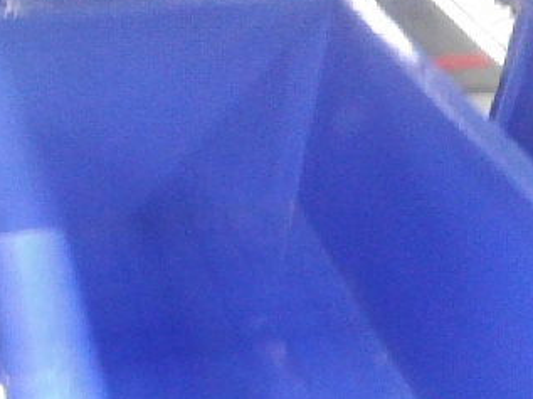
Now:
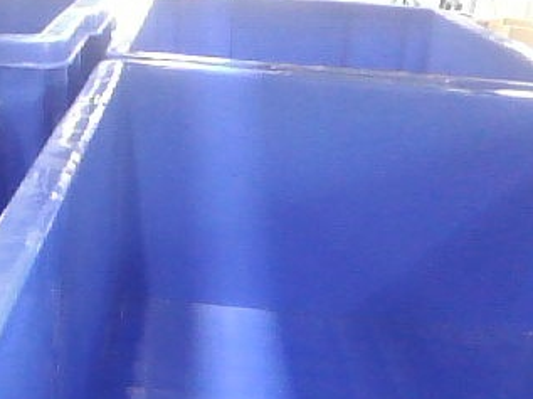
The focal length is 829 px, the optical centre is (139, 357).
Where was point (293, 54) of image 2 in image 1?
out of view
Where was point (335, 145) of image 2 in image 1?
[82, 70]
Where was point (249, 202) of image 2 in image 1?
[13, 138]
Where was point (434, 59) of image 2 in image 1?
out of view
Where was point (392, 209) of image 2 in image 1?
[149, 118]
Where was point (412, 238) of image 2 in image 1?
[173, 140]
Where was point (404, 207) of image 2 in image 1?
[159, 115]
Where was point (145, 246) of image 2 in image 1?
out of view
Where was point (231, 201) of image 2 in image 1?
out of view
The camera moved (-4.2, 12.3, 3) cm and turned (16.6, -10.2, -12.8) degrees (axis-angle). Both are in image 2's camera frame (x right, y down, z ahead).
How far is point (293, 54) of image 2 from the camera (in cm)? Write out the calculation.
Match in image 1: out of view, so can't triangulate
Depth by eye ≈ 102.0 cm
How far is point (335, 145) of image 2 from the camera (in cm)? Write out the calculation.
Match in image 1: (82, 70)
Lens distortion: small
With the camera's turn undone = (82, 70) rotated by (-16.6, 10.2, 12.8) degrees = (265, 329)
Shift in y = 329 − 145 = 184 px
Pixels from centre = 329 − 357 = -28 px
Depth = (focal length × move down − pixels from centre × move ahead) ÷ shift = (829 × 12.3 − (-28) × 3) ÷ 184 = (10196.7 − (-84)) ÷ 184 = 10280.7 ÷ 184 = 55.9 cm
